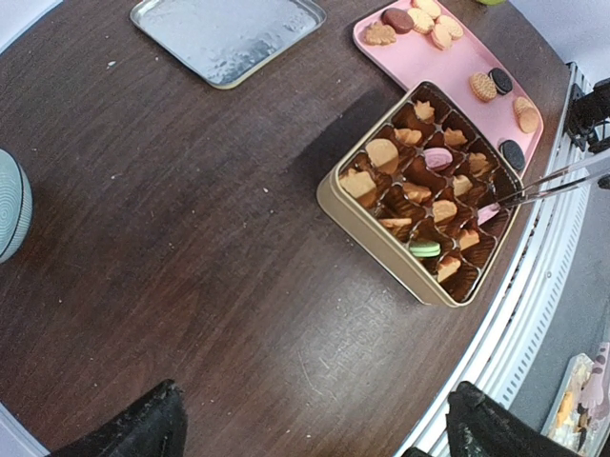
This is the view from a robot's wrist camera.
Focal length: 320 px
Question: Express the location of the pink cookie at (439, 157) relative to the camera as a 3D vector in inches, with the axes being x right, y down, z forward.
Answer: (5.0, -3.2, 11.8)

